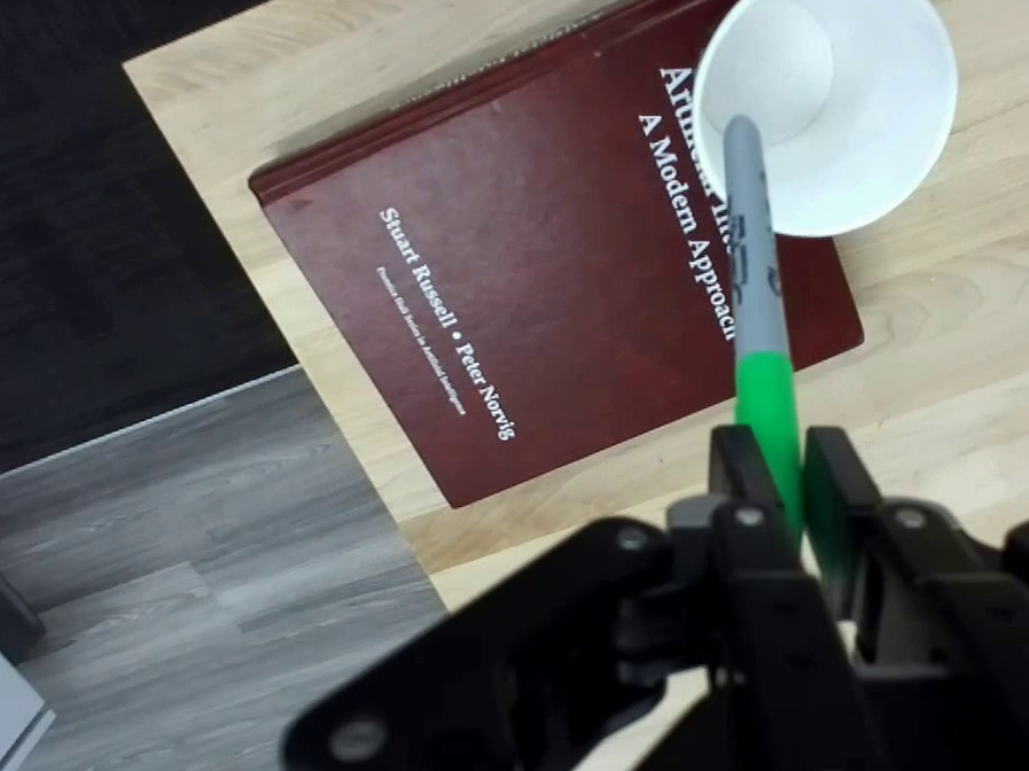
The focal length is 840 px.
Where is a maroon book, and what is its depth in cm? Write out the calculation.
Location: (501, 226)
Edge pixels: (490, 69), (654, 427)
Span in pixels = sqrt((654 - 490)**2 + (427 - 69)**2) = 394 px
True span ~ 19.3 cm
Distance from the camera = focal length * true span / span in pixels = 840 * 19.3 / 394 = 41.1 cm
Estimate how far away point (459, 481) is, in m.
0.458
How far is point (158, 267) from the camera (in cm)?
129.0
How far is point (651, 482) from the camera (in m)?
0.509
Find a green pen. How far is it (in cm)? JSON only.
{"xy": [761, 335], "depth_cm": 18.4}
